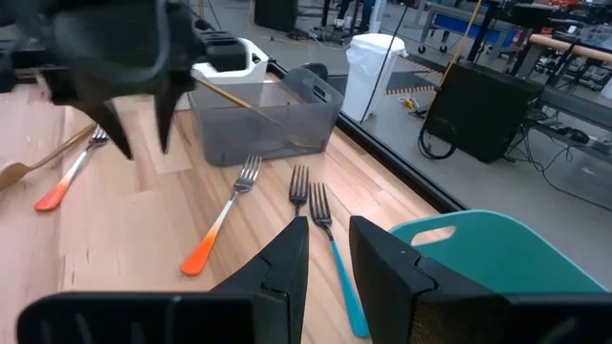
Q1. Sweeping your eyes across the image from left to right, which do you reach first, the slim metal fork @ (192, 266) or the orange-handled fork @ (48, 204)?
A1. the orange-handled fork

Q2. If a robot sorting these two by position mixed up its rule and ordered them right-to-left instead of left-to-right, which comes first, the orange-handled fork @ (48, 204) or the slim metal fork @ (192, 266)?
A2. the slim metal fork

